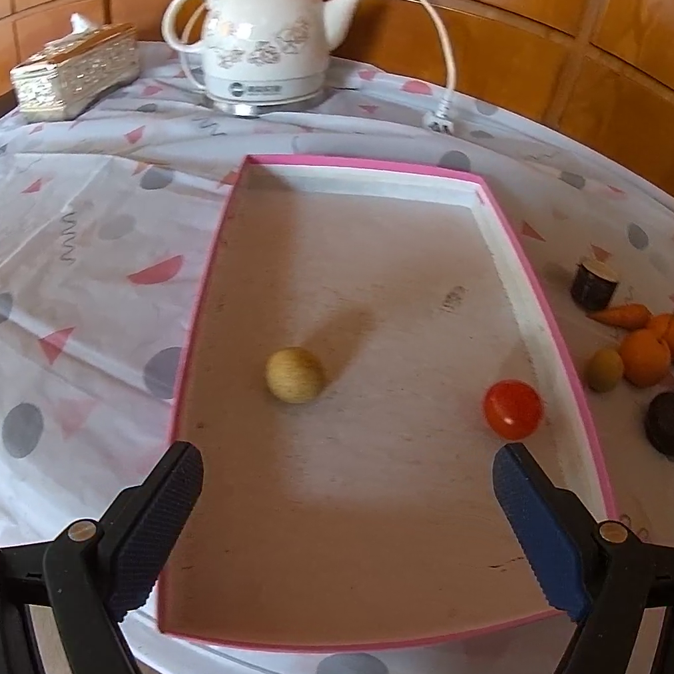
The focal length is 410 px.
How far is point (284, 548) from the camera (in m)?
0.152
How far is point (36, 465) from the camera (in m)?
0.154
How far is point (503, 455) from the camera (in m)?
0.106
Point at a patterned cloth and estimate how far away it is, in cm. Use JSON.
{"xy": [18, 268], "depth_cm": 23.0}
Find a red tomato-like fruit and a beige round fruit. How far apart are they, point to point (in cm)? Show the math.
Red tomato-like fruit: pixel (513, 409), depth: about 18.3 cm
Beige round fruit: pixel (293, 375), depth: about 17.9 cm
Offset across the image: about 10.5 cm
Depth offset = 18.3 - 17.9 = 0.4 cm
Straight-line distance = sqrt(offset across the image^2 + depth offset^2) = sqrt(10.5^2 + 0.4^2) = 10.5 cm
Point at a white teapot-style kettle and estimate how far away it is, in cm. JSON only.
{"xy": [268, 44], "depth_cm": 34.0}
